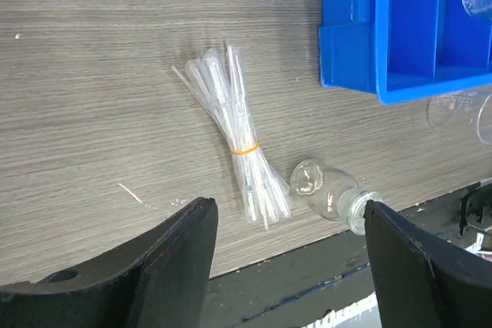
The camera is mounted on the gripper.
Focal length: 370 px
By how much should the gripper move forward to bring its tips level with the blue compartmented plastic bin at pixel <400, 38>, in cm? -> 23.5 cm.
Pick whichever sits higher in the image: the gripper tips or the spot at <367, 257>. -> The gripper tips.
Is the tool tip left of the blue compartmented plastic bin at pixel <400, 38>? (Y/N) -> Y.
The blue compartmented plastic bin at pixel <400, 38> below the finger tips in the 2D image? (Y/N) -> N.
